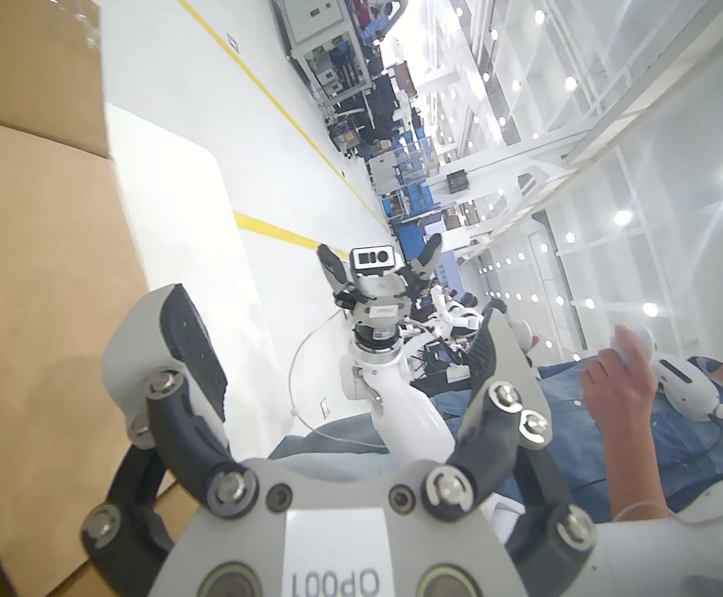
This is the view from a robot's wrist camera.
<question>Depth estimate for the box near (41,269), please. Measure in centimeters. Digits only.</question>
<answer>13.8</answer>
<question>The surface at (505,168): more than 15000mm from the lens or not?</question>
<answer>no</answer>
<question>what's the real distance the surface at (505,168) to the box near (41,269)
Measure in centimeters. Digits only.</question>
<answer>784.7</answer>
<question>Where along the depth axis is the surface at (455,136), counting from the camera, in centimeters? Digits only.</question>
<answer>746.7</answer>
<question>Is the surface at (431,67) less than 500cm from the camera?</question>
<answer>no</answer>
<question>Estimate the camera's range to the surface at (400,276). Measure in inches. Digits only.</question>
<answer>14.3</answer>
